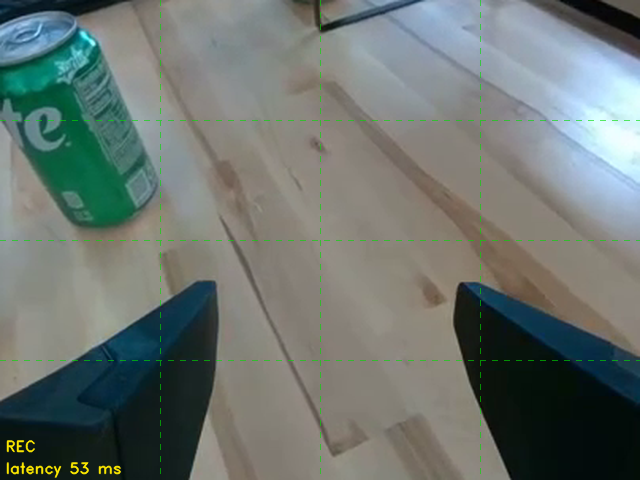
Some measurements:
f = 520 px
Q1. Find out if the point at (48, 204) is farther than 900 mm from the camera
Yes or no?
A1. no

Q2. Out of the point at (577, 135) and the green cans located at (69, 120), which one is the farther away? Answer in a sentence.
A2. The point at (577, 135) is the farther one.

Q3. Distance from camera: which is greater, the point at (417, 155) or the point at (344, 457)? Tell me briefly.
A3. The point at (417, 155), by depth.

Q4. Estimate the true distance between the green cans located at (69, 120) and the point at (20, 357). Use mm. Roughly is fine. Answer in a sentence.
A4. It comes to 130 mm.

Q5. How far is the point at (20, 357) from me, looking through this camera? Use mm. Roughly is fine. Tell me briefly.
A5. Around 275 mm.

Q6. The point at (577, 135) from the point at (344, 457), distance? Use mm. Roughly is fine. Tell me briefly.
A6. Roughly 257 mm.

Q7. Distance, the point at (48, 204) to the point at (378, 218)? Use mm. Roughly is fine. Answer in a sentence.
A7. It comes to 230 mm.

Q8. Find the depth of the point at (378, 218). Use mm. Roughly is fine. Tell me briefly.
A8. 314 mm or so.

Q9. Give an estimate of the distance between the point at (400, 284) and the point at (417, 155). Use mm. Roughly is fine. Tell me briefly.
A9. Straight line: 106 mm.

